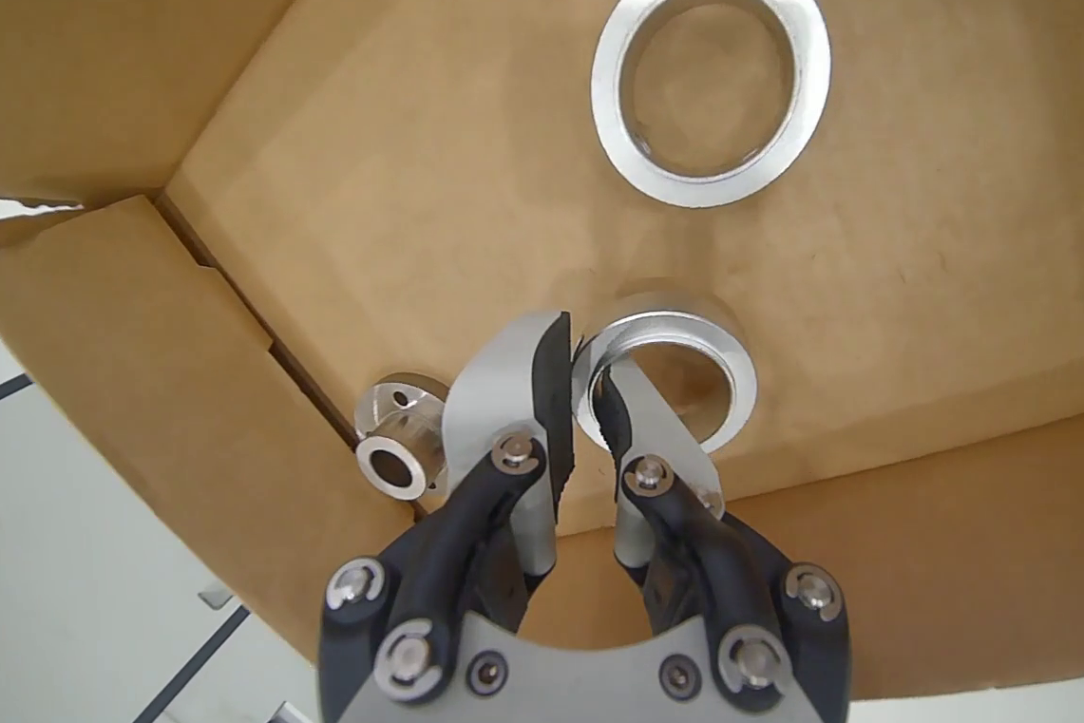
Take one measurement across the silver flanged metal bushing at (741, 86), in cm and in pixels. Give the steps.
Real size ~ 4.9 cm
Endpoints: (599, 39), (820, 113)
Apparent size = sqrt((820 - 599)**2 + (113 - 39)**2) = 233 px
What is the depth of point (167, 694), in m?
0.476
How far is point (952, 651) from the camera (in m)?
0.094
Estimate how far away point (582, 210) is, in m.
0.126
